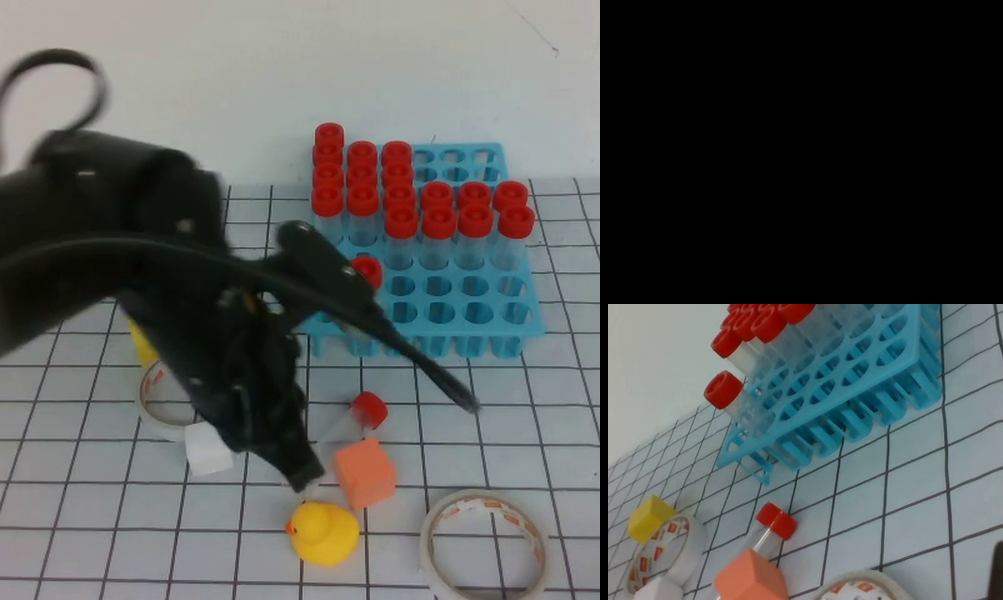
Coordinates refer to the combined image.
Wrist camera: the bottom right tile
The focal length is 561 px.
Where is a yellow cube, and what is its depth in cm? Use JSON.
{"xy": [651, 517], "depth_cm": 55.5}
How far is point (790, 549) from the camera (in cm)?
42.5
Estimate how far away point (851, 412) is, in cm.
44.1
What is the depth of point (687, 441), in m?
0.72
